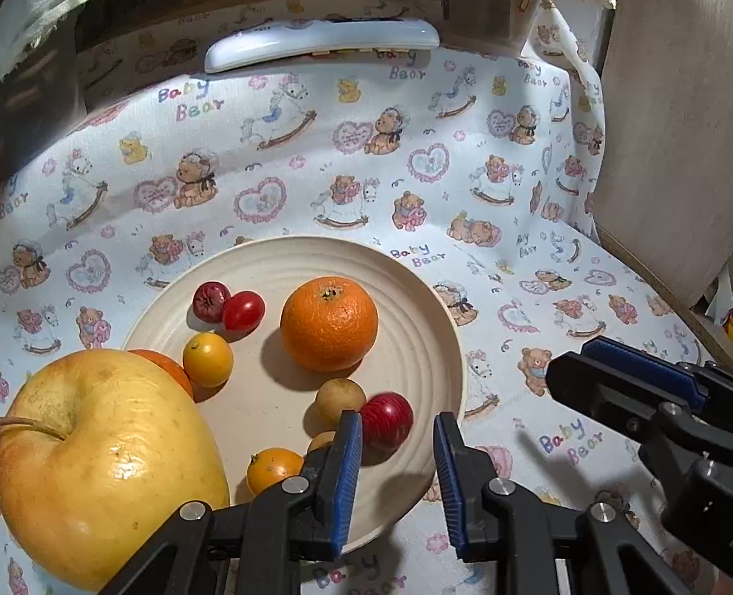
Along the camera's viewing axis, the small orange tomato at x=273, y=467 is 12.1 centimetres out.
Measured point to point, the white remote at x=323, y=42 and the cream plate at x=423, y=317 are 17.0 centimetres apart.
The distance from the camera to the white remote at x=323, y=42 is 15.1 centimetres.
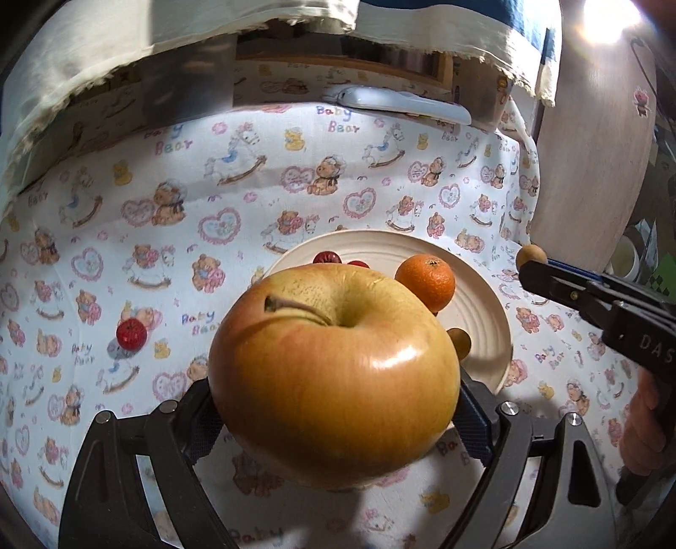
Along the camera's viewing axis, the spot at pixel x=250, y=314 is 7.5 centimetres out.
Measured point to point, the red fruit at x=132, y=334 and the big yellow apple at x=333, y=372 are 17.6 centimetres apart.
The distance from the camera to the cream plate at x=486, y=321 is 19.0 centimetres.
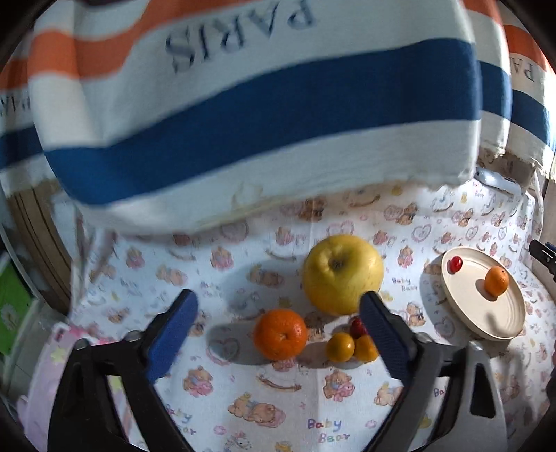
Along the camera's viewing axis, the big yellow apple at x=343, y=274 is 18.4 centimetres out.
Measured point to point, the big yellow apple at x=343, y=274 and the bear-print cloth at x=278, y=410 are 13.8 centimetres apart.
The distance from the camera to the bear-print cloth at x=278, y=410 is 13.7 centimetres.
